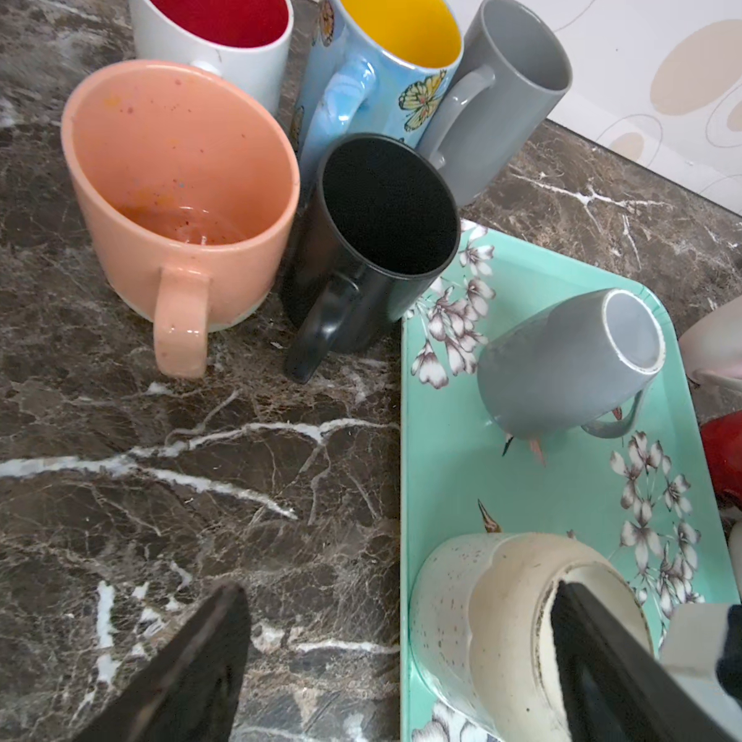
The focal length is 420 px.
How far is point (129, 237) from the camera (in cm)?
15.7
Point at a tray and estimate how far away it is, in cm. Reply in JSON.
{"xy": [503, 279], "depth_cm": 36.2}
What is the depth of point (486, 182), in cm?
35.4
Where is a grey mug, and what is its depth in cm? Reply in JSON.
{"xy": [582, 357], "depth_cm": 24.0}
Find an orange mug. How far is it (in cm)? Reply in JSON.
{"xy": [178, 153], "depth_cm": 21.4}
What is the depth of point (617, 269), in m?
0.45
